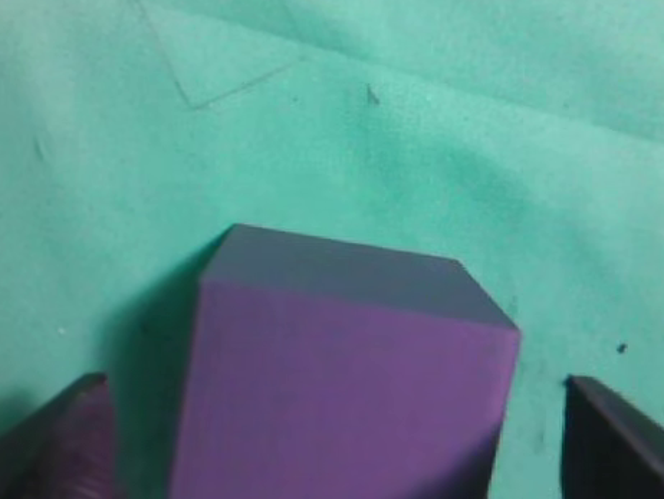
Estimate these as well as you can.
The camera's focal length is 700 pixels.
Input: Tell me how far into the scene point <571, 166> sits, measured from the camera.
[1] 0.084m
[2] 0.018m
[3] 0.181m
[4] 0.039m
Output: 3
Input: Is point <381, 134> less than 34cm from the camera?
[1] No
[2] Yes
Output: 2
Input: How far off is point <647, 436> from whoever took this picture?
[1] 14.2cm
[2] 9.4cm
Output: 2
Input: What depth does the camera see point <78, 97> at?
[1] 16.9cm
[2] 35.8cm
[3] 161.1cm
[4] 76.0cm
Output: 1
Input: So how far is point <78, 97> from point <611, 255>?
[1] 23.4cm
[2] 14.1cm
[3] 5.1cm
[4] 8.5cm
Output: 2
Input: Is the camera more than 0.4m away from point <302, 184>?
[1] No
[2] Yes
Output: 1
